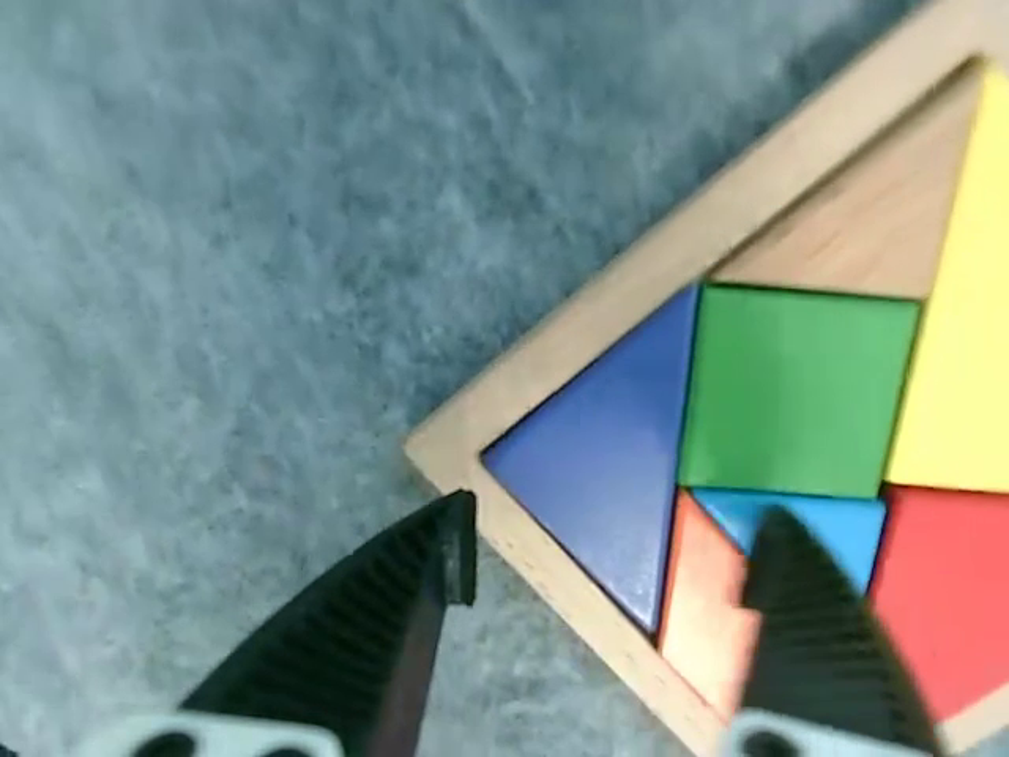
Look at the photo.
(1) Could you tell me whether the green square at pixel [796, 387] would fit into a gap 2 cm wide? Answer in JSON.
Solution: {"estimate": false}
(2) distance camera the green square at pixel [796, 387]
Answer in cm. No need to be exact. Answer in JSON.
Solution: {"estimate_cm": 12}
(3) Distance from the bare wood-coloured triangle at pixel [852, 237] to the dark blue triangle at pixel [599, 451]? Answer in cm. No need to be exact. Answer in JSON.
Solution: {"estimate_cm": 5}
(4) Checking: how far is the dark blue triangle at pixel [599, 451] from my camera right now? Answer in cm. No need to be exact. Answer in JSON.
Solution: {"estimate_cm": 12}
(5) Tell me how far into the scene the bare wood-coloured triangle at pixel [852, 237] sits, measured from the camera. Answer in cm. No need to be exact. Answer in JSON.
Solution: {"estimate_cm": 11}
